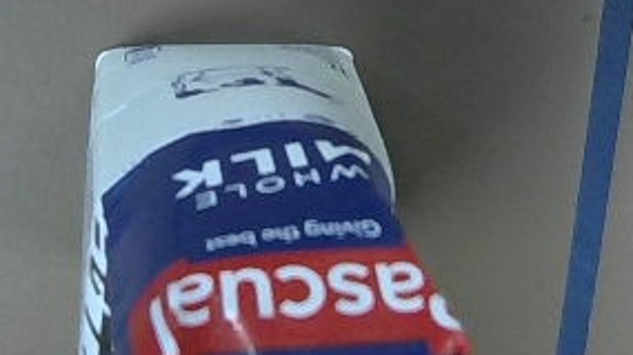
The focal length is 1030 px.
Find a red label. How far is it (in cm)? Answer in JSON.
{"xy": [334, 298], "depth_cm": 14.9}
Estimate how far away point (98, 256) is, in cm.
20.9
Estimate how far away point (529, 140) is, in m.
0.32
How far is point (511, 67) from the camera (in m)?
0.31
